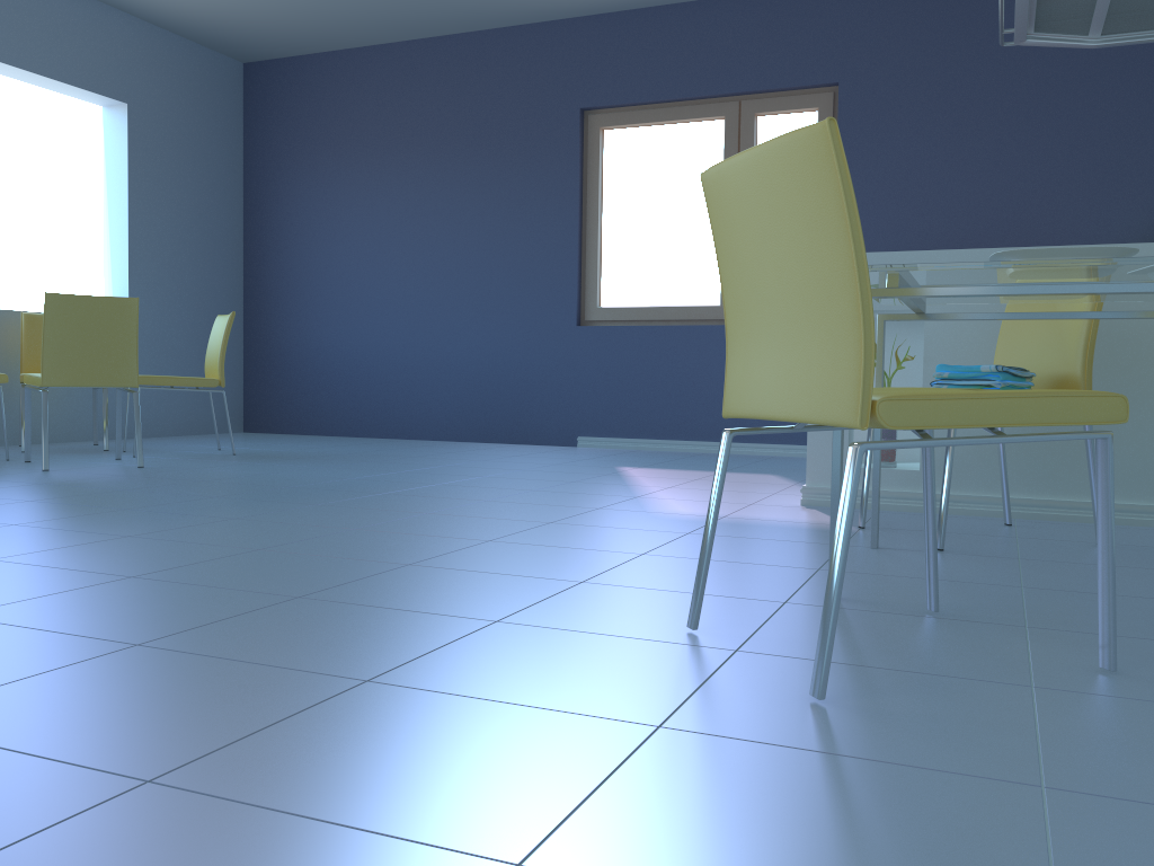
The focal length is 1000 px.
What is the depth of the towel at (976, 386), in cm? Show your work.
Edge pixels: (930, 385), (1032, 386)
Real span: about 26.1 cm
Span in the image = sqrt((1032 - 930)^2 + (386 - 385)^2) = 102 px
Depth = focal length * real span / span in the image = 1000 * 26.1 / 102 = 255.9 cm
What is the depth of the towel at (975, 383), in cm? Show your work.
Edge pixels: (930, 382), (1033, 384)
Real span: about 26.3 cm
Span in the image = sqrt((1033 - 930)^2 + (384 - 382)^2) = 103 px
Depth = focal length * real span / span in the image = 1000 * 26.3 / 103 = 255.3 cm
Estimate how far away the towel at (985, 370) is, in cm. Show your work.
Edge pixels: (935, 368), (1034, 373)
Real span: about 25.3 cm
Span in the image = sqrt((1034 - 935)^2 + (373 - 368)^2) = 99 px
Depth = focal length * real span / span in the image = 1000 * 25.3 / 99 = 255.6 cm
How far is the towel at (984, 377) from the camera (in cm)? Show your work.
Edge pixels: (935, 376), (1034, 376)
Real span: about 25.3 cm
Span in the image = 1034 - 935 = 99 px
Depth = focal length * real span / span in the image = 1000 * 25.3 / 99 = 255.6 cm
